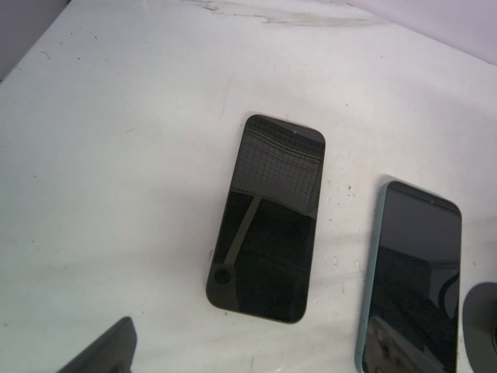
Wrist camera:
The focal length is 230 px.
> After turning the image a quarter turn clockwise, would the black phone at pixel 268,226 sit above or below the teal-edged phone at pixel 416,268? Return JSON.
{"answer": "above"}
> Which half of the picture (left or right) would you mask so that the teal-edged phone at pixel 416,268 stays visible? Return JSON.
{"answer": "left"}
